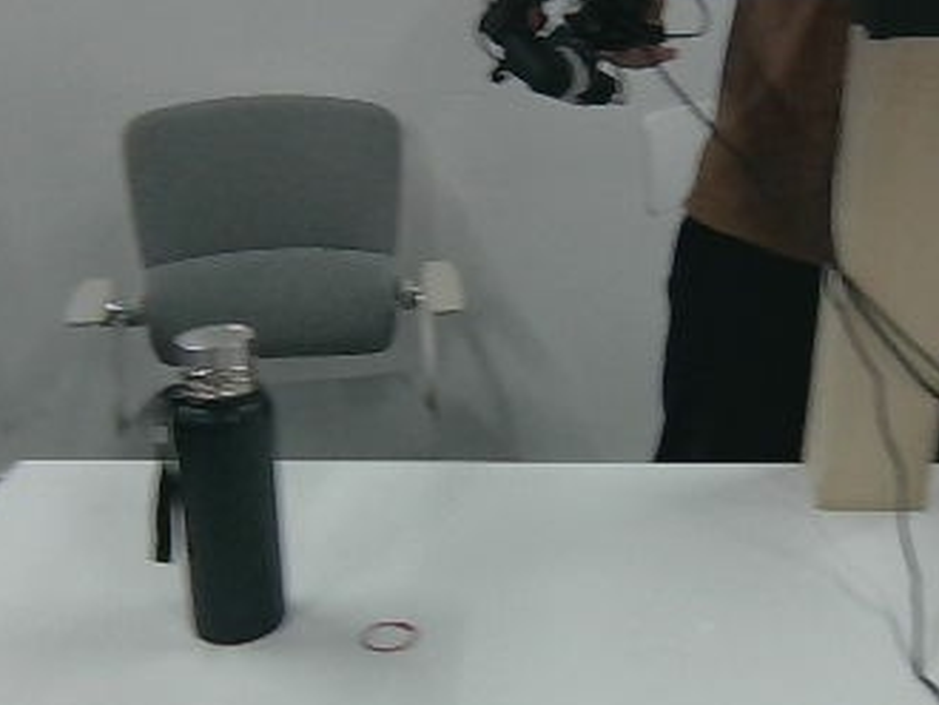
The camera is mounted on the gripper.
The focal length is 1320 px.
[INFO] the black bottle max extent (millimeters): 205
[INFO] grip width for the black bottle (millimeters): 59
